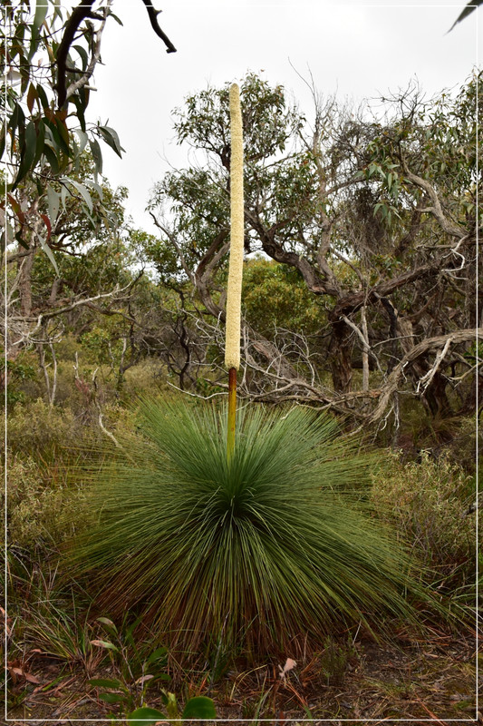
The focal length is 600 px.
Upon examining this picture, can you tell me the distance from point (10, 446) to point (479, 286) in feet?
17.3

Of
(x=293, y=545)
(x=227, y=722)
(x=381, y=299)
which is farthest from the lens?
(x=381, y=299)

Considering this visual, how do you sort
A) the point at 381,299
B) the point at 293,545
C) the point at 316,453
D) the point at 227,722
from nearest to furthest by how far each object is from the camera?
the point at 227,722 < the point at 293,545 < the point at 316,453 < the point at 381,299

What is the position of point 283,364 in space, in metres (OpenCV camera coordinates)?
(0.50, 0.02, 7.09)

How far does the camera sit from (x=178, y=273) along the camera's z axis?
9039 millimetres

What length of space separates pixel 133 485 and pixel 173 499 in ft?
0.95

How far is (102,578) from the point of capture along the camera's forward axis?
297cm

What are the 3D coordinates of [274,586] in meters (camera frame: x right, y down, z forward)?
(0.14, 0.96, 2.55)

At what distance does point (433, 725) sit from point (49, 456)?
3.79 metres

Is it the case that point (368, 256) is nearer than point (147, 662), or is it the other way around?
point (147, 662)

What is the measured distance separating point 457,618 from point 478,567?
44cm

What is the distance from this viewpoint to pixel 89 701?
248cm

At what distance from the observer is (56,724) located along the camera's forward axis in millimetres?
2361

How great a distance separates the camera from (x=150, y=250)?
883 cm

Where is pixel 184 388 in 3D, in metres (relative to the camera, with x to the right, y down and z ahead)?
(-0.82, 0.37, 8.52)

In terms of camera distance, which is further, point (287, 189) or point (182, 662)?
point (287, 189)

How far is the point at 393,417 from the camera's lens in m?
7.88

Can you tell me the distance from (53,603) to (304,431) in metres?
1.70

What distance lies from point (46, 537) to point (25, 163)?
236 centimetres

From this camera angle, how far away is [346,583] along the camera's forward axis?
2898 millimetres

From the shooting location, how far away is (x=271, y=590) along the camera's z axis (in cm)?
264

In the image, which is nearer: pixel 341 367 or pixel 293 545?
pixel 293 545

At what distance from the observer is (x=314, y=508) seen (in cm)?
298
